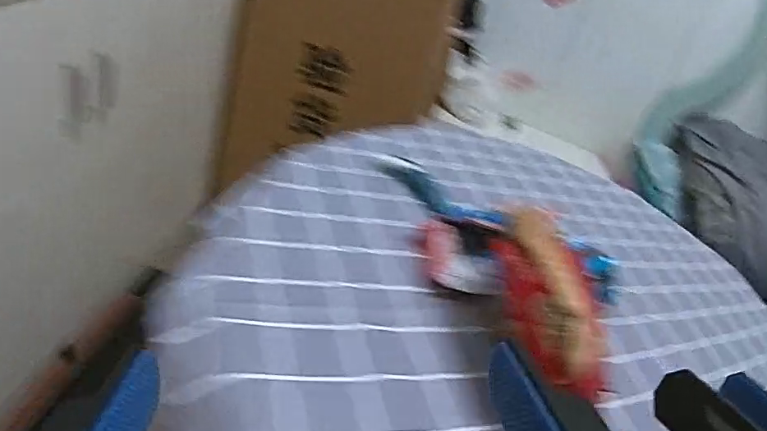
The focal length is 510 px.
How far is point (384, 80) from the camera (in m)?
1.066
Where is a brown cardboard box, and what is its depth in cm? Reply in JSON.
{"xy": [342, 43], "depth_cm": 105.0}
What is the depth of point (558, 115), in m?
1.626
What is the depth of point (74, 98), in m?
0.689
